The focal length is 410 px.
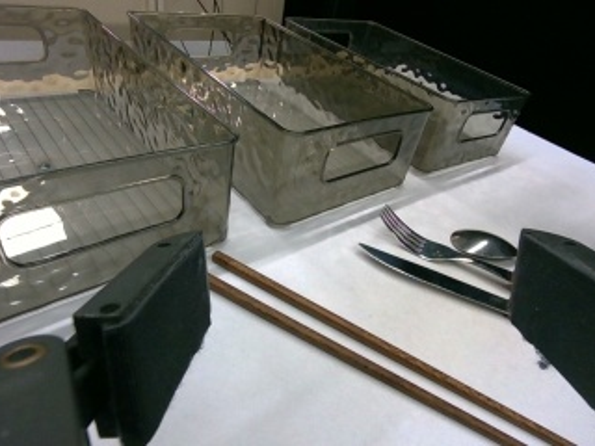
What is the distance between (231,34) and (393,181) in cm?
27.0

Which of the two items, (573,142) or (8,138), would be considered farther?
(573,142)

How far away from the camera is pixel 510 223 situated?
1.144 feet

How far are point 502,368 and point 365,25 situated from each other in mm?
507

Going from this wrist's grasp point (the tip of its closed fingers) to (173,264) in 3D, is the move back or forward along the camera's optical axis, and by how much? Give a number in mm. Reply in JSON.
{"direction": "back", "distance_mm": 30}

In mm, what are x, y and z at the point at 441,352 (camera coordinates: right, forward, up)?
(83, 226, -74)

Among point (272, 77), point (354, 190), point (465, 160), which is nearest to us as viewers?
point (354, 190)

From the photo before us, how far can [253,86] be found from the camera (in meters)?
0.50

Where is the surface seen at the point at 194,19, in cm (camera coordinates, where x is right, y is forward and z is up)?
(-11.0, 44.3, 21.9)

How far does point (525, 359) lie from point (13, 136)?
39.7 centimetres

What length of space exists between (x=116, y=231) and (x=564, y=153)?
550mm

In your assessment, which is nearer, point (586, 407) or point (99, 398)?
point (99, 398)

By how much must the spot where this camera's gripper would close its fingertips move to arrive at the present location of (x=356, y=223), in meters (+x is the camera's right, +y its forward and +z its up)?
(0.027, 0.199, 0.007)

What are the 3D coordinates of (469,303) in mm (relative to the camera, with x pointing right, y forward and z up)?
(115, 261, -54)

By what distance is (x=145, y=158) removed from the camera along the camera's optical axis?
200mm

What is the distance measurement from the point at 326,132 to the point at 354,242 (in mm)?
83

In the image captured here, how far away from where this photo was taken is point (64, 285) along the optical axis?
21.1 centimetres

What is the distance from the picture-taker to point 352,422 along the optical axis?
186 millimetres

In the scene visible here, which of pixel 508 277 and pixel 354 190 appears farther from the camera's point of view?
pixel 354 190

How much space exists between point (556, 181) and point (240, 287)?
1.301 feet

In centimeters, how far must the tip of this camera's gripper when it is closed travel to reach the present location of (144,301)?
6.1

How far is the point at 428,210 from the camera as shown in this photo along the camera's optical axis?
343 millimetres

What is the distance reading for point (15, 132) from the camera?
33.2 centimetres

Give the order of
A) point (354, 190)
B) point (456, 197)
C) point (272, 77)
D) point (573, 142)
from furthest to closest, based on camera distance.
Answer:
1. point (573, 142)
2. point (272, 77)
3. point (456, 197)
4. point (354, 190)

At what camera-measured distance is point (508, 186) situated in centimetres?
40.9

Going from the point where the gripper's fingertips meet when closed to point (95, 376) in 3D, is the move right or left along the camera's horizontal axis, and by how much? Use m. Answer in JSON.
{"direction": "left", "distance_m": 0.050}

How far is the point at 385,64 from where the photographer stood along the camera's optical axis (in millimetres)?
561
